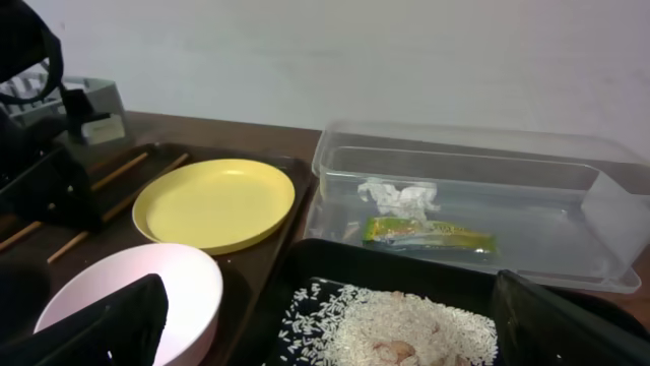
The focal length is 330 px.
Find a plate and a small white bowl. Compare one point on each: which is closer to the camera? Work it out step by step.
Plate: at (215, 204), depth ≈ 40.6 cm
Small white bowl: at (186, 268), depth ≈ 27.0 cm
Comparison: 27.0 < 40.6
Closer: small white bowl
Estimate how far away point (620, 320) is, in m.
0.239
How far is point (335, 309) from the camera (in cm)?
28.1
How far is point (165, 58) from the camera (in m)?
0.617
